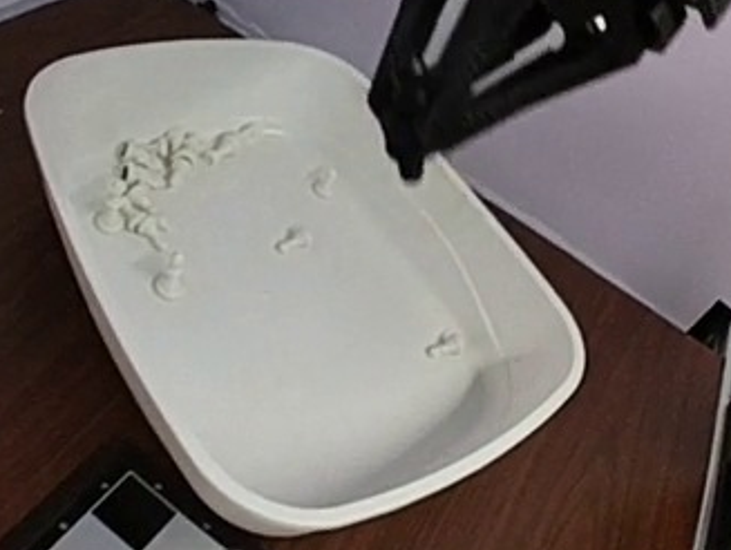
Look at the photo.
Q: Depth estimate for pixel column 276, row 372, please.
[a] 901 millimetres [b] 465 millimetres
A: [b]
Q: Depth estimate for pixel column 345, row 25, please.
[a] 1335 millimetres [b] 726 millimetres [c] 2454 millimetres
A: [b]
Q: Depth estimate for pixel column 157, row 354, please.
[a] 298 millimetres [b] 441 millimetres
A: [b]
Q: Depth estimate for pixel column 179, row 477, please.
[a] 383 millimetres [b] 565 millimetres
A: [a]
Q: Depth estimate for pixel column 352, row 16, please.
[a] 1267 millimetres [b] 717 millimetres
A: [b]
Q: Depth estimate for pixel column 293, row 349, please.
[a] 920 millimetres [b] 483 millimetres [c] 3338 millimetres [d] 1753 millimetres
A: [b]
